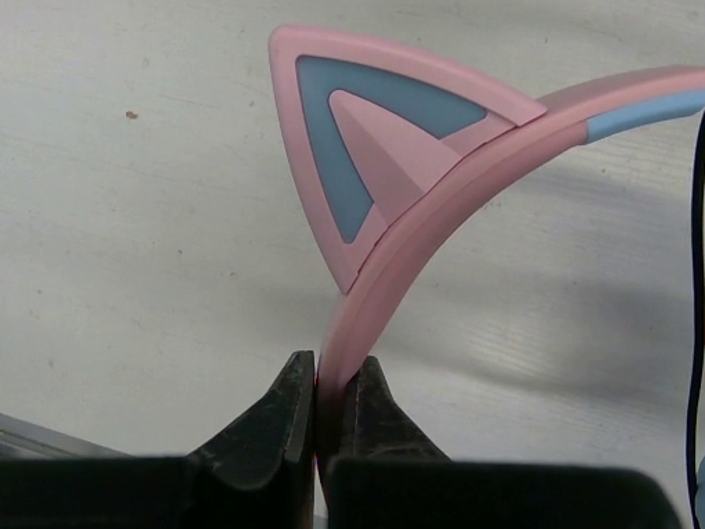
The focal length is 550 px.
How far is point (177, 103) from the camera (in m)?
0.294
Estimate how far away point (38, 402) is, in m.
0.353
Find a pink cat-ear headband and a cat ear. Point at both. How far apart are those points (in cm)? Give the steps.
Pink cat-ear headband: pixel (400, 137), depth ≈ 10.4 cm
Cat ear: pixel (378, 117), depth ≈ 10.3 cm
Difference in the image plane ≈ 0.6 cm
Depth difference = 10.4 - 10.3 = 0.1 cm
Straight-line distance = sqrt(difference in the image plane^2 + depth difference^2) = sqrt(0.6^2 + 0.1^2) = 0.6 cm
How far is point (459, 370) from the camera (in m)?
0.296
